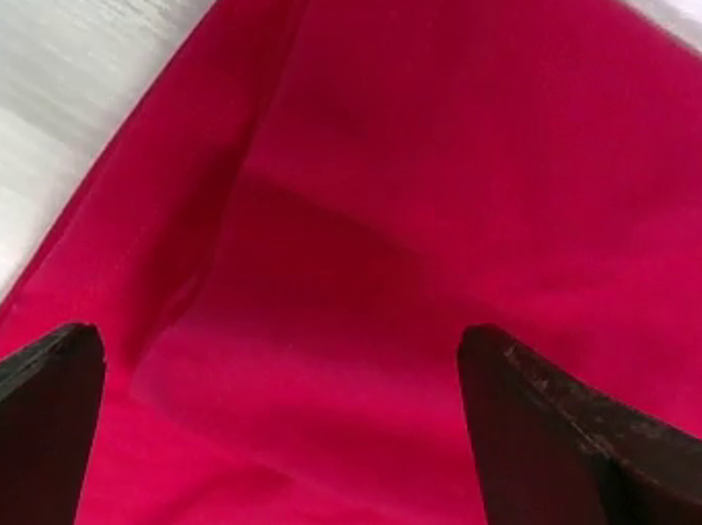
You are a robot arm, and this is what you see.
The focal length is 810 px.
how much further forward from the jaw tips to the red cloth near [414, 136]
roughly 3.3 cm
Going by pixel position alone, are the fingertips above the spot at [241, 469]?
yes
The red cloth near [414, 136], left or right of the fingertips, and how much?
right: 2.6 cm
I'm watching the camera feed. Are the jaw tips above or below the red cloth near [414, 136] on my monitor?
below
